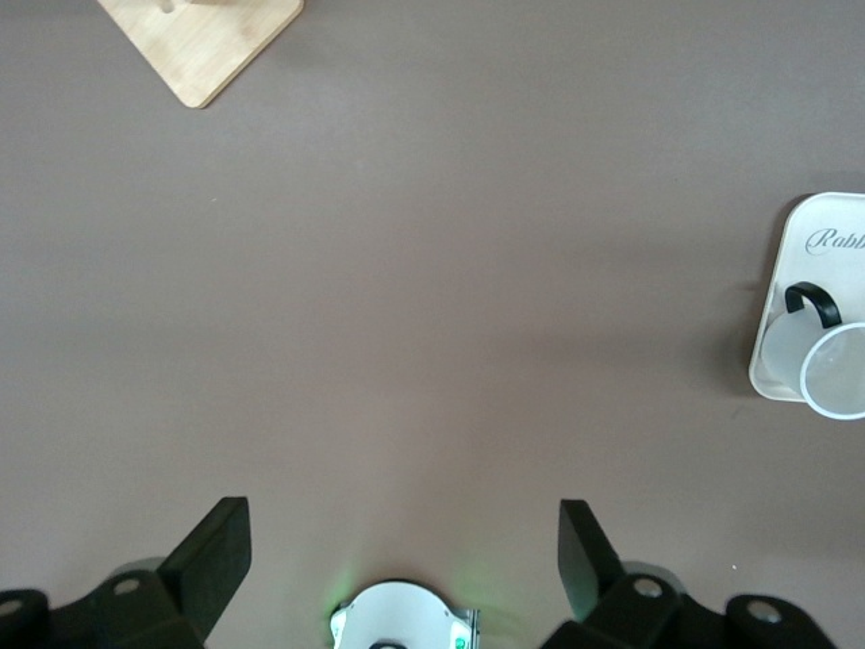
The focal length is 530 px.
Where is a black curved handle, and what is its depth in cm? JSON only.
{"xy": [803, 290], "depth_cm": 49.4}
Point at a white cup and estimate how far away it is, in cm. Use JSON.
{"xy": [827, 381], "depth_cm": 55.3}
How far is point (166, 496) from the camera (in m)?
0.680
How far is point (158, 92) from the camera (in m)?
0.538
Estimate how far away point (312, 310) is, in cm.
59.3
